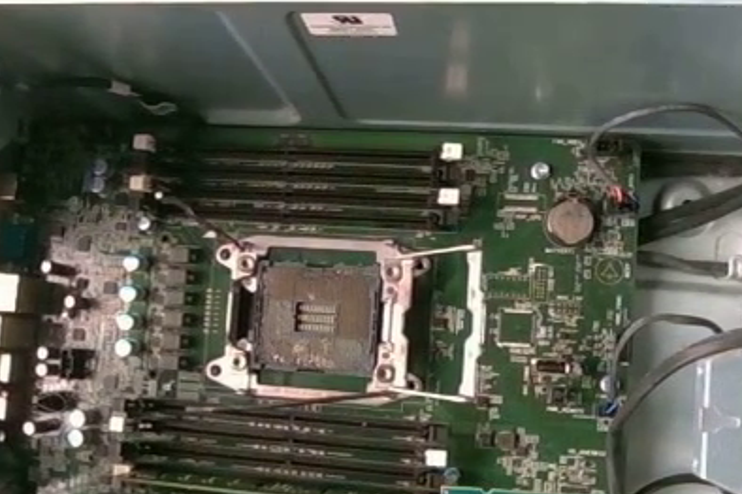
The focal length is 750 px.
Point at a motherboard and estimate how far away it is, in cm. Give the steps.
Pixel: (307, 330)
Endpoints: (10, 426), (603, 441)
Size in the image = √((603 - 10)² + (441 - 426)²) = 593 px
Physical size ≈ 27.7 cm
Distance = focal length × physical size / size in the image = 750 × 27.7 / 593 = 35.0 cm
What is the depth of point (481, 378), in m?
0.331
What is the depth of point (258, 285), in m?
0.346
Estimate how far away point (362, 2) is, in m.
0.203
